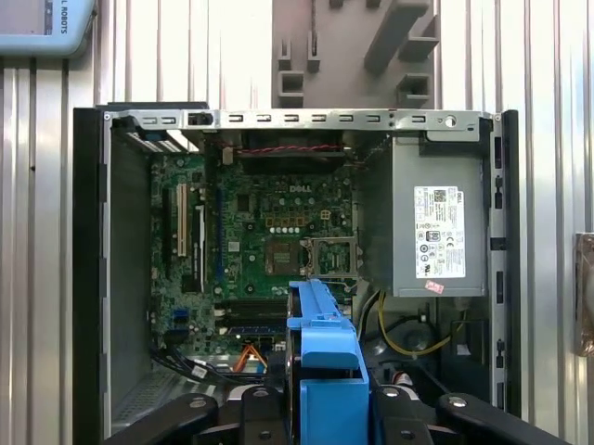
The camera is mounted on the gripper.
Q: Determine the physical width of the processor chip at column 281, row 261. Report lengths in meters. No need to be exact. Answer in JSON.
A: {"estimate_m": 0.04}
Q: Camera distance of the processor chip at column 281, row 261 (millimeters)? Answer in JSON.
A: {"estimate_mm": 446}
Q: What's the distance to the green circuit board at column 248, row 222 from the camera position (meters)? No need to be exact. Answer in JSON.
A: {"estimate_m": 0.45}
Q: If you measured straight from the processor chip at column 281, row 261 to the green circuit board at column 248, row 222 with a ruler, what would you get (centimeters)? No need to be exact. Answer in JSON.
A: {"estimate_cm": 6}
